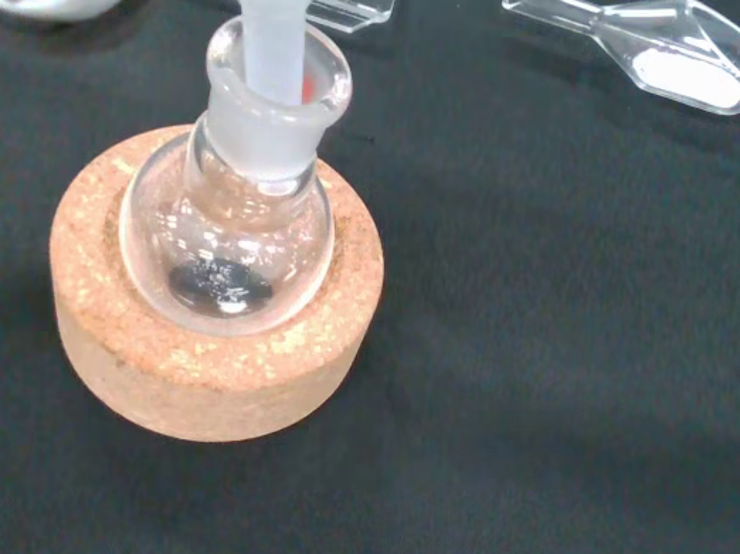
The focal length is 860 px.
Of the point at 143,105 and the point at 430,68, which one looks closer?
the point at 143,105

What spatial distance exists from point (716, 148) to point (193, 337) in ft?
0.722

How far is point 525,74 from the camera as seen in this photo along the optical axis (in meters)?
0.316

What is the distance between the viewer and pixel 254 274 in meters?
0.191

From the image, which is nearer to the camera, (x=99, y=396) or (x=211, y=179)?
(x=211, y=179)

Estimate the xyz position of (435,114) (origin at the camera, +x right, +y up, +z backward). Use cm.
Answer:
(2.2, 5.5, -29.3)

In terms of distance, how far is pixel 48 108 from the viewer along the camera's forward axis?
10.02 inches

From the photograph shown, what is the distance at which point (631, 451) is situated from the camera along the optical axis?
0.237 meters

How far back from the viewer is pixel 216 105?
163 millimetres

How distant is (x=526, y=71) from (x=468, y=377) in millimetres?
134

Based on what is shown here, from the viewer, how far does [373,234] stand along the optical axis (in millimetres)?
218

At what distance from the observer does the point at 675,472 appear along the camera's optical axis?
0.237 metres

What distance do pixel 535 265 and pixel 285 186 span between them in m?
0.113

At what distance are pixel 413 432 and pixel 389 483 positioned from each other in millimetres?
16

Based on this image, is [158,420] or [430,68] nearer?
[158,420]

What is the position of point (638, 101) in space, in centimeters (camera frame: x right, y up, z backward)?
(10.0, 6.6, -32.4)

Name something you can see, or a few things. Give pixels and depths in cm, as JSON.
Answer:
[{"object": "round-bottom flask", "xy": [227, 221], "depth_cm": 18.4}]

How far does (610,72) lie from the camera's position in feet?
1.080
